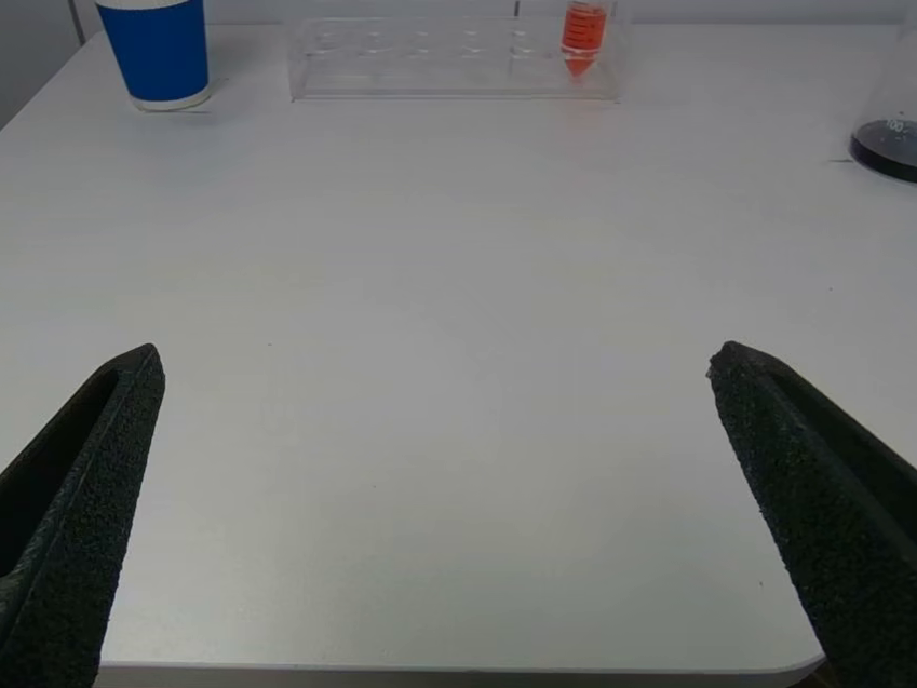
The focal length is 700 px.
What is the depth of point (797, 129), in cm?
48.3
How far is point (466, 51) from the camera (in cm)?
57.5
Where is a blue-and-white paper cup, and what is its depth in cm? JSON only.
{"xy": [170, 46], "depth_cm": 47.6}
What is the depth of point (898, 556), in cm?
7.5
